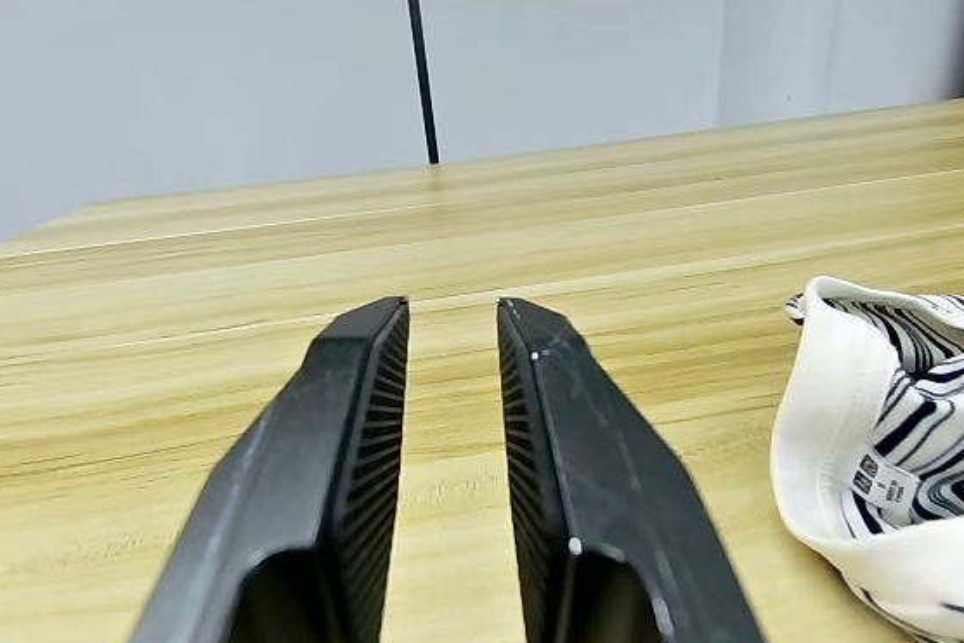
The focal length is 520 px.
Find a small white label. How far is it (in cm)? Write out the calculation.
Pixel: (881, 479)
Opposite edges: (871, 504), (894, 465)
Apparent span = √((894 - 871)² + (504 - 465)²) = 45 px
Actual span ≈ 1.2 cm
Distance = focal length · actual span / apparent span = 520 · 1.2 / 45 = 13.9 cm
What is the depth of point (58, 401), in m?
0.260
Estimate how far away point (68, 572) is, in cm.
16.3
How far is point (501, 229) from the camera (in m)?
0.455
